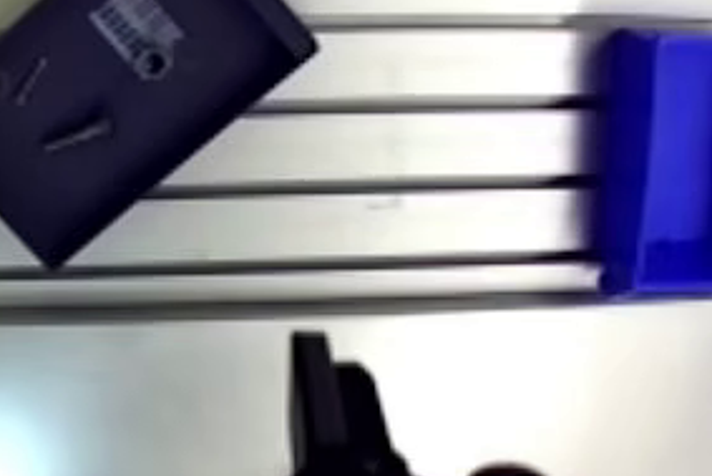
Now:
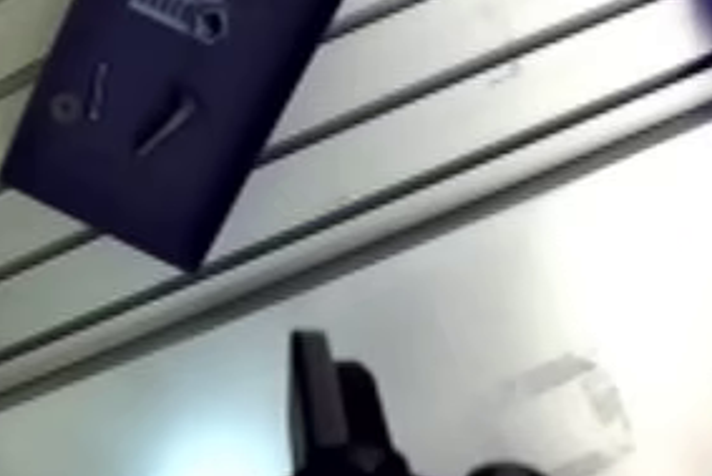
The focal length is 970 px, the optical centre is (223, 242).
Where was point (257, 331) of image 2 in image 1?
[85, 340]
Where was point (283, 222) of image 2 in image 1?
[146, 256]
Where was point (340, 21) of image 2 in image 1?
[265, 103]
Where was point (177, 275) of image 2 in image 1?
[35, 266]
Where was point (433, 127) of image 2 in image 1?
[306, 223]
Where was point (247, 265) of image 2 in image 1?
[100, 281]
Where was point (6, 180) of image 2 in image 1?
out of view
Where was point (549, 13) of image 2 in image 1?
[443, 165]
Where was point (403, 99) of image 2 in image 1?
[289, 190]
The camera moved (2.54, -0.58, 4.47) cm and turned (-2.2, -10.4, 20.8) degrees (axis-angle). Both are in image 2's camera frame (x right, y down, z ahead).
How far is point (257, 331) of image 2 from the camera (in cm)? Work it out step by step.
Same point in image 1: (85, 340)
Lens distortion: small
Without the rotation = (85, 340) rotated by (2.2, 10.4, -20.8) degrees = (295, 313)
Shift in x = 295 − 257 = 38 px
Pixels from centre = 295 − 223 = 72 px
Depth = (focal length × move right − pixels from centre × move ahead) ÷ shift = (970 × 2.54 − 72 × 4.47) ÷ 38 = (2463.8 − 321.84) ÷ 38 = 2141.96 ÷ 38 = 56.4 cm
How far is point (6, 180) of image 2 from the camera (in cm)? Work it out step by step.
Same point in image 1: out of view, so can't triangulate
Depth ≈ 53.3 cm
